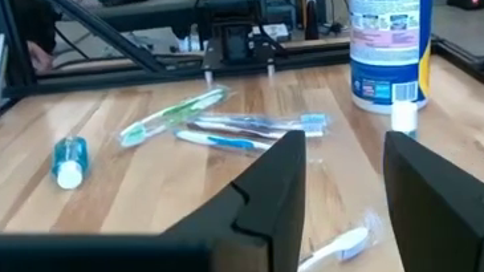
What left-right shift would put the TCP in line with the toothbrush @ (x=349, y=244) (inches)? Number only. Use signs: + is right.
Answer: 1.0
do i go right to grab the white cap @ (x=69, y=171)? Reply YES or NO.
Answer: NO
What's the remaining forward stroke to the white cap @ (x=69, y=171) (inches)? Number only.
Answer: 11.4
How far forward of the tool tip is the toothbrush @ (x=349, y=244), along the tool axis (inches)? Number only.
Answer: 6.6
